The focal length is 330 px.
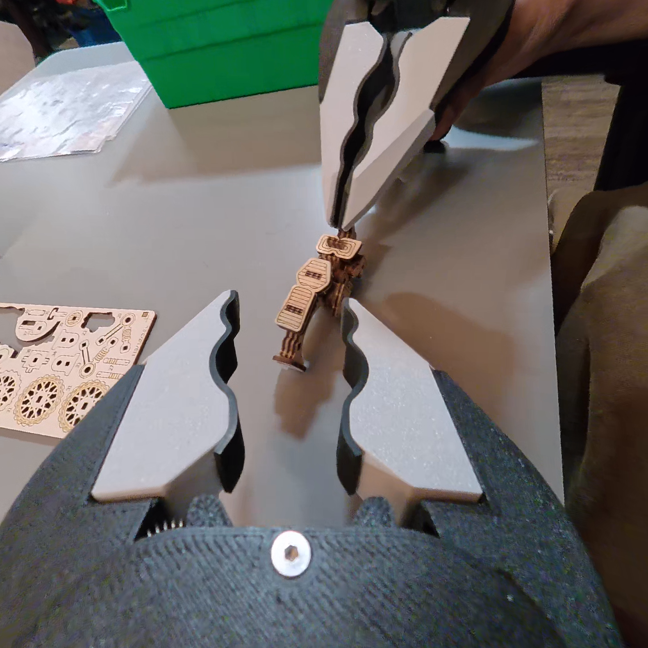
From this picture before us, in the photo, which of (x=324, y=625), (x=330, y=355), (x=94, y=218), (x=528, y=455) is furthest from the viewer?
(x=94, y=218)

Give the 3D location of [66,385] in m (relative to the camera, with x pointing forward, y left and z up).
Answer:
(0.198, 0.168, -0.040)

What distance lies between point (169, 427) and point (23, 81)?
0.775m

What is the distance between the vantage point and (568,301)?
0.646 ft

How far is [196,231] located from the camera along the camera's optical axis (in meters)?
0.261

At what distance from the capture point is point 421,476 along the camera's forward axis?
0.219 ft

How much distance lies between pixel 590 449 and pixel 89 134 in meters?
0.531

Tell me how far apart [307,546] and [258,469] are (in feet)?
0.397

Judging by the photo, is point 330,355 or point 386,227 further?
point 386,227

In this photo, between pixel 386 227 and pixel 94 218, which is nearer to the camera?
pixel 386 227

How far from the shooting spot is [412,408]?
0.270 feet

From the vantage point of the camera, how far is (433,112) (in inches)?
6.24

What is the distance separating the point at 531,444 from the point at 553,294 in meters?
0.101

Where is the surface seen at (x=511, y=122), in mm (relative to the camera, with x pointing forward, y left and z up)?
(275, -143, 156)

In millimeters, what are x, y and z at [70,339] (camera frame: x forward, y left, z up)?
(217, 180, -12)

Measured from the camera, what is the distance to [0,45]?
68.01 inches

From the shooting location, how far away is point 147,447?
0.067 m

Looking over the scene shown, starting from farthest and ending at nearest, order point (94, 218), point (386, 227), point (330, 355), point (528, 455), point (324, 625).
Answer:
1. point (94, 218)
2. point (386, 227)
3. point (330, 355)
4. point (528, 455)
5. point (324, 625)

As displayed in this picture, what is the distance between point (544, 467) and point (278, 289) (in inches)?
6.56

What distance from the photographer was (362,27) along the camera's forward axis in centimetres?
17.5

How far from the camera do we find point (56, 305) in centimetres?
23.9

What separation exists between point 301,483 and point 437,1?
23.5 centimetres

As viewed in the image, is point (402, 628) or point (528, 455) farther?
point (528, 455)
